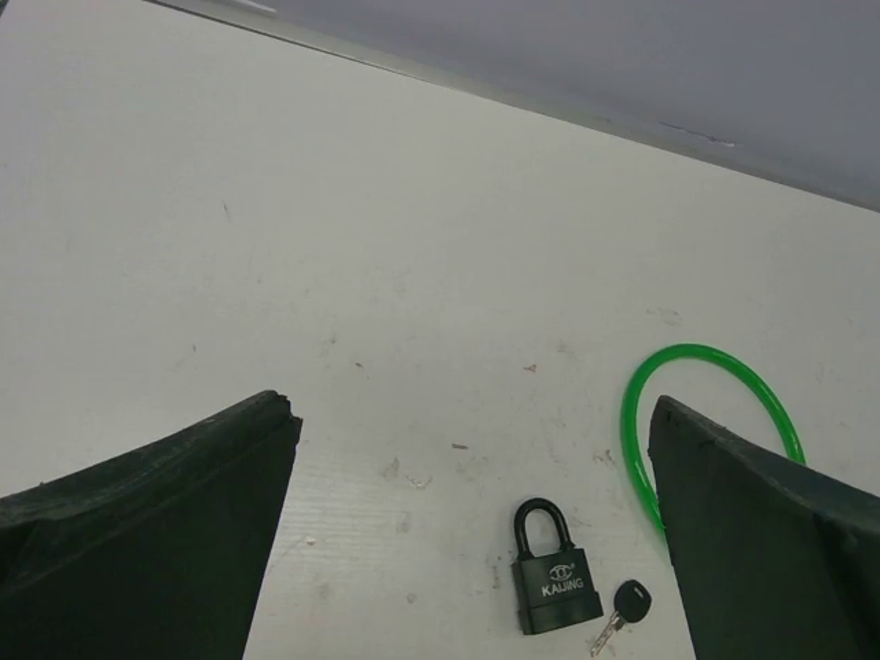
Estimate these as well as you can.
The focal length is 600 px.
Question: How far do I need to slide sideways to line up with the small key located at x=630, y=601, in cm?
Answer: 11.1cm right.

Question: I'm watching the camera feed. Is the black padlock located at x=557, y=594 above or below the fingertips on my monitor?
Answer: In the image, the black padlock located at x=557, y=594 is below the fingertips.

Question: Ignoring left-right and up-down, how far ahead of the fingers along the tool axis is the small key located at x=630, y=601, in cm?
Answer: I'd say 4.7cm.

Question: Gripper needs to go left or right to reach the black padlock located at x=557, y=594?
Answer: Looks like right.

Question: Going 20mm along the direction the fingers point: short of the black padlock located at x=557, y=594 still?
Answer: yes

